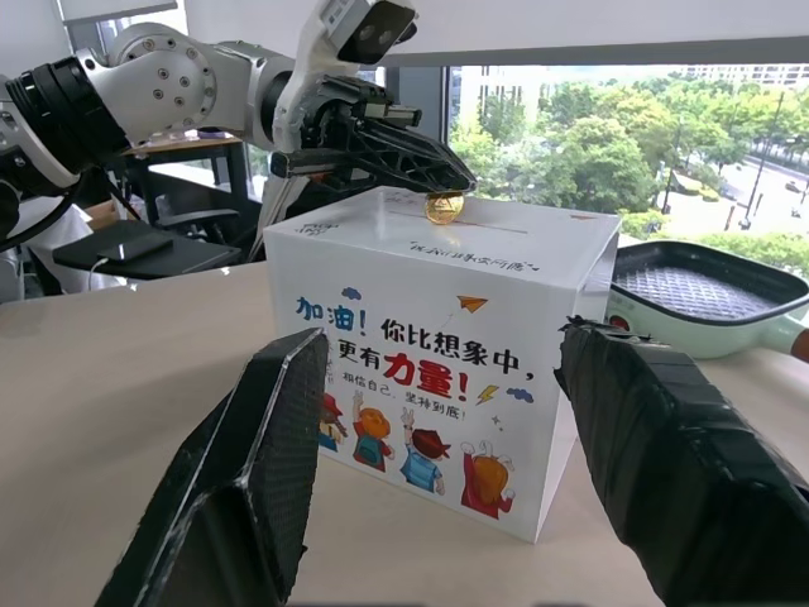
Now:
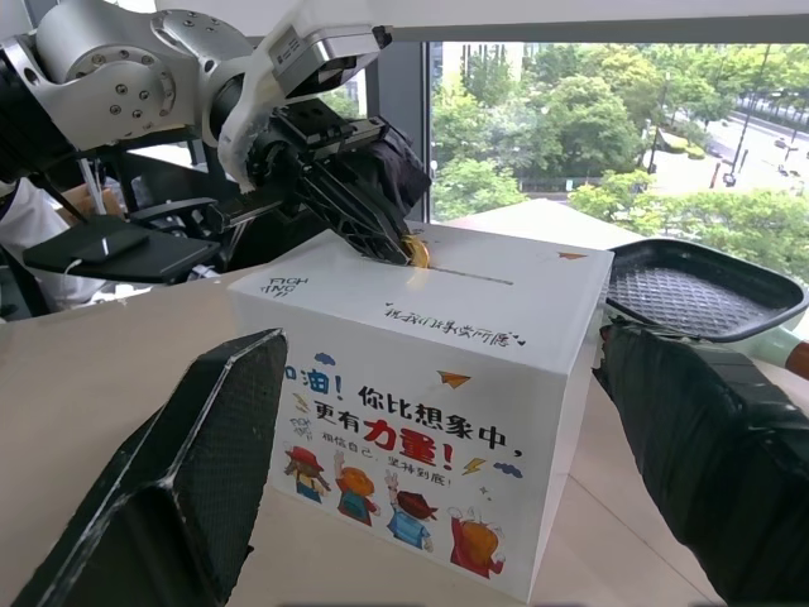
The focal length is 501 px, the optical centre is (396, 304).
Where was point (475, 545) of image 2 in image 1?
[486, 482]
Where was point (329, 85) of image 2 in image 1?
[368, 54]
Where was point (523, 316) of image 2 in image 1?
[539, 253]
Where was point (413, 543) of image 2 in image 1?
[426, 486]
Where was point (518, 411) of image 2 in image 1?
[532, 330]
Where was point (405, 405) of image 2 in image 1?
[424, 335]
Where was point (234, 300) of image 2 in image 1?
[268, 243]
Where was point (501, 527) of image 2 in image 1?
[511, 460]
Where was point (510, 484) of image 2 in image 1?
[521, 411]
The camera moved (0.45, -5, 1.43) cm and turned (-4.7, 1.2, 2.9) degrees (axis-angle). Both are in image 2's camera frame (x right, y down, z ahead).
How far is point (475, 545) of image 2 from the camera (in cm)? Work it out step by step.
Match in image 1: (486, 482)
Lens distortion: small
With the camera's turn undone = (486, 482) rotated by (4.7, -1.2, -2.9) degrees = (481, 432)
Parallax in y = 432 − 545 = -113 px
Pixels from centre = 432 − 304 = 128 px
Depth = (focal length × move down − pixels from centre × move ahead) ÷ parallax = (501 × (-5) − 128 × 1.43) ÷ (-113) = (-2505 − 183.04) ÷ (-113) = -2688.04 ÷ (-113) = 23.8 cm
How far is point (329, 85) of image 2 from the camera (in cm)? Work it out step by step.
Match in image 1: (368, 54)
Lens distortion: small
With the camera's turn undone = (368, 54) rotated by (4.7, -1.2, -2.9) degrees = (342, 2)
Parallax in y = 2 − 85 = -83 px
Pixels from centre = 2 − 304 = -302 px
Depth = (focal length × move down − pixels from centre × move ahead) ÷ parallax = (501 × (-5) − (-302) × 1.43) ÷ (-83) = (-2505 − (-431.86)) ÷ (-83) = -2073.14 ÷ (-83) = 25.0 cm
